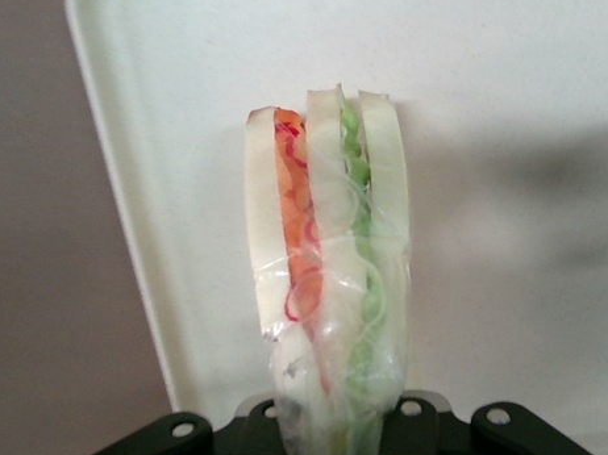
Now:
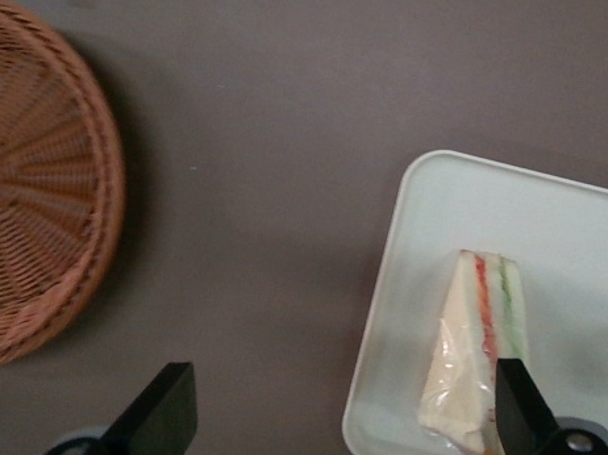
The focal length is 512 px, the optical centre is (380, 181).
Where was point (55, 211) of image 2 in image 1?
out of view
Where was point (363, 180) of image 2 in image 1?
[26, 53]
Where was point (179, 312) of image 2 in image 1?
out of view
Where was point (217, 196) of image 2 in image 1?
out of view
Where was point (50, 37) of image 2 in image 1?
out of view
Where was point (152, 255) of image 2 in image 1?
out of view
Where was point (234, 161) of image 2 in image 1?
out of view
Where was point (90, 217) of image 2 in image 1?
out of view
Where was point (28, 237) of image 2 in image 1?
out of view
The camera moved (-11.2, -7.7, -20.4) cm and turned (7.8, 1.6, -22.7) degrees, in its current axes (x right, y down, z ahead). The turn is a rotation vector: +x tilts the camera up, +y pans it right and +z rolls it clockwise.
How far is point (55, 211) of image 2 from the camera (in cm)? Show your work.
Same point in image 1: out of view, so can't triangulate
Depth ~ 41.5 cm
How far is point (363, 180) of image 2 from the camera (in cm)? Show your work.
Same point in image 1: (26, 53)
Lens distortion: small
Corrected for the turn = (26, 53) rotated by (-7.8, -1.6, 22.7) degrees = (82, -3)
Disparity in x = 82 - 363 = -281 px
Pixels from centre = 82 - 380 = -298 px
Depth = (focal length * move right - pixels from centre * move ahead) / disparity = (512 * (-11.2) - (-298) * (-20.4)) / (-281) = (-5734.4 - 6079.2) / (-281) = -11813.6 / (-281) = 42.0 cm
